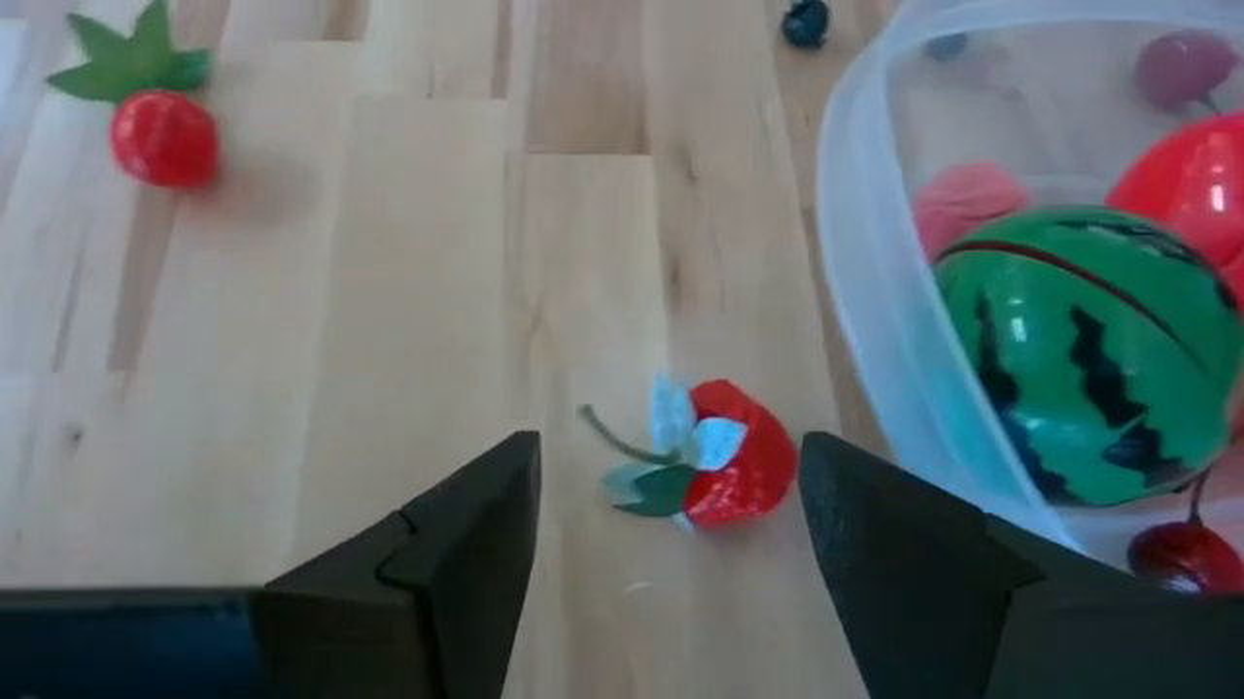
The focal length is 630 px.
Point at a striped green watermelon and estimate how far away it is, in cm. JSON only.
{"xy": [1089, 369], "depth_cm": 11.0}
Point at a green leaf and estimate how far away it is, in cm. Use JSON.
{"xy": [133, 65], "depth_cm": 18.0}
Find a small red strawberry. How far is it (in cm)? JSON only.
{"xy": [737, 463], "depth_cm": 13.3}
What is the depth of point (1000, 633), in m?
0.060
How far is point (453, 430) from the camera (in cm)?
15.5
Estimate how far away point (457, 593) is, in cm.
6.6
